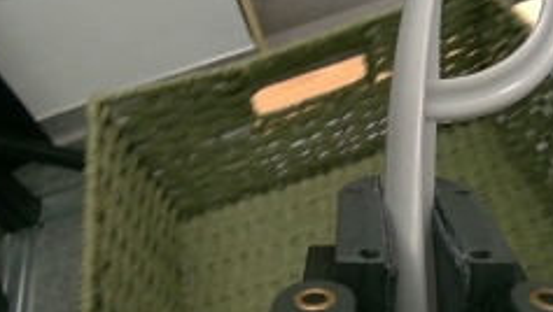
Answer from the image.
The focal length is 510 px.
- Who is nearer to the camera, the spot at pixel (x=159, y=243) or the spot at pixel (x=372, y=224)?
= spot at pixel (x=372, y=224)
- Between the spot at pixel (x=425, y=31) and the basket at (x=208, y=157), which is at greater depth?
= basket at (x=208, y=157)
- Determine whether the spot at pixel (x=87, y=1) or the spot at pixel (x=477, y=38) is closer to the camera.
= spot at pixel (x=477, y=38)
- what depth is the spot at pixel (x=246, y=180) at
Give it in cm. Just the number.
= 38.0
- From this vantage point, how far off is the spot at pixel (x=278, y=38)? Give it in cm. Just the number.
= 160.9
